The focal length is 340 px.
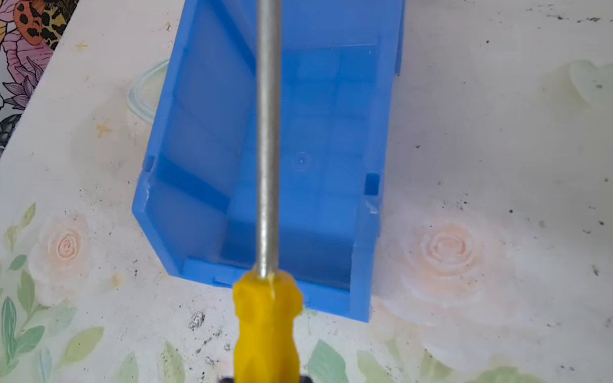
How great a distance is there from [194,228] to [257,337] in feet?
0.655

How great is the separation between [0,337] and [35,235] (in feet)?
0.364

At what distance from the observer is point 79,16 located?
445 millimetres

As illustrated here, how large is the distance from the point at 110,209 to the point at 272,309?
0.341 meters

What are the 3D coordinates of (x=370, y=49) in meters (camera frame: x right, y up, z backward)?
(0.055, 0.120, -0.320)

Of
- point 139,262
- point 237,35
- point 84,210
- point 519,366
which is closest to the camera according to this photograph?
point 519,366

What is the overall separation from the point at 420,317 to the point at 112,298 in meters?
0.286

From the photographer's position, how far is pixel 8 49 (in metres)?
0.438

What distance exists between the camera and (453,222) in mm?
272

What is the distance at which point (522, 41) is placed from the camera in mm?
297

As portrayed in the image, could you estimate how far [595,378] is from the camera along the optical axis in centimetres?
23.3

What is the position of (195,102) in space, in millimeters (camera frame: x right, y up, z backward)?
(-85, 62, -249)

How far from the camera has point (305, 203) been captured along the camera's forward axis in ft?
0.980

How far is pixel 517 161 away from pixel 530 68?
0.238ft

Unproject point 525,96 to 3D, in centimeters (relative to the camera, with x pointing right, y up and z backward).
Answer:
(16.5, 6.7, -28.5)

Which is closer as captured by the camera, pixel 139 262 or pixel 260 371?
pixel 260 371

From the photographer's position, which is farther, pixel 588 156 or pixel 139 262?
pixel 139 262

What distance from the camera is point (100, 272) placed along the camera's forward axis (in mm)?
332

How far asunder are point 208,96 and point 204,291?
0.161 meters

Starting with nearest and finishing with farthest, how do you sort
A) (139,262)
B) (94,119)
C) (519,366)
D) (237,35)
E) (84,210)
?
(519,366) < (237,35) < (139,262) < (84,210) < (94,119)

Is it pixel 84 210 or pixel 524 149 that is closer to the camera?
pixel 524 149

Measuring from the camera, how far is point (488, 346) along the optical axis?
0.813ft

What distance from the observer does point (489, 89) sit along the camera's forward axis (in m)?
0.292
